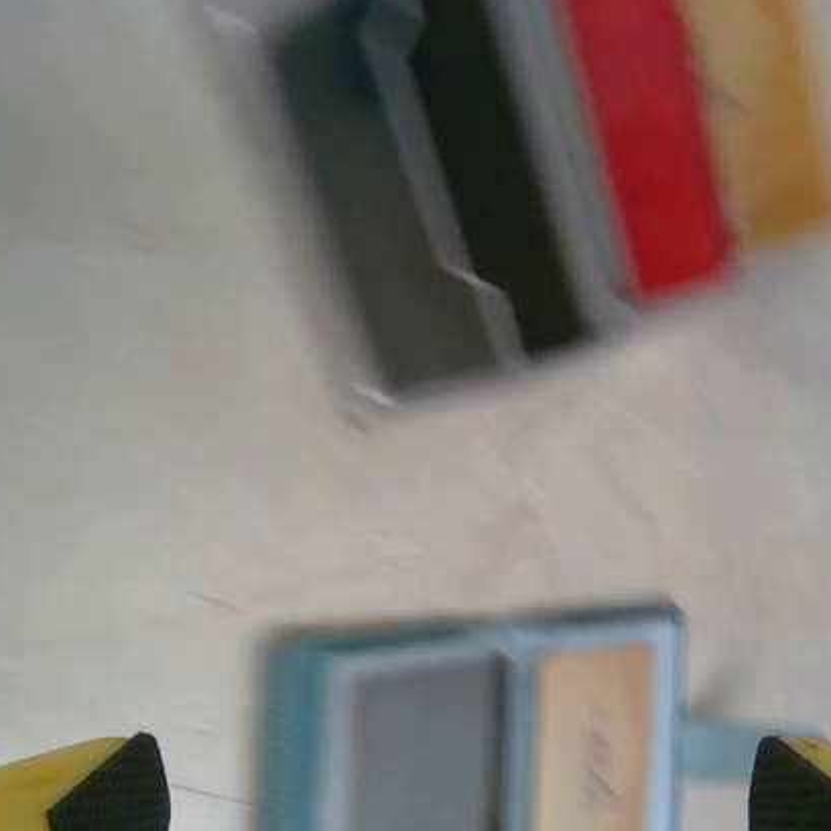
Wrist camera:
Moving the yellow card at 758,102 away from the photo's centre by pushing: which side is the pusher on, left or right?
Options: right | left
left
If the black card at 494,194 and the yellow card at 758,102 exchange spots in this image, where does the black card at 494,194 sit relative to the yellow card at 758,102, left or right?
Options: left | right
right
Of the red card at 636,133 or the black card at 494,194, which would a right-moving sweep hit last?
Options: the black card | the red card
the red card
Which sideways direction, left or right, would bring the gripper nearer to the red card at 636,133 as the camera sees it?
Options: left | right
right
